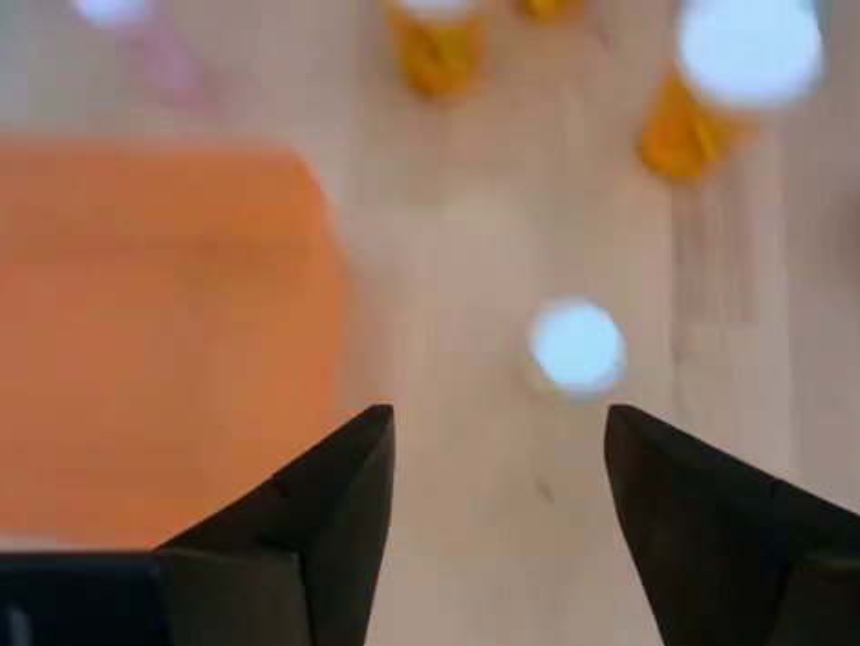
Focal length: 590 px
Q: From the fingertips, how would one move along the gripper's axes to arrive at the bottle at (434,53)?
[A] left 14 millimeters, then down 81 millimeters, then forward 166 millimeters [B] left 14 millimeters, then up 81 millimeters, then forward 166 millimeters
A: [B]
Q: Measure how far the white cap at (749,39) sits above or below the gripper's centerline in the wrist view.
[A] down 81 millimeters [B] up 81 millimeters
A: [B]
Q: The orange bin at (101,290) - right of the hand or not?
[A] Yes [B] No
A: [B]
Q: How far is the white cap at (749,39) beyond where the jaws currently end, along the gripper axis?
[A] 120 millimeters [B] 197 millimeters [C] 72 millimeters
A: [A]
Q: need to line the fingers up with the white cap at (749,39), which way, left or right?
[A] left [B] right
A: [B]
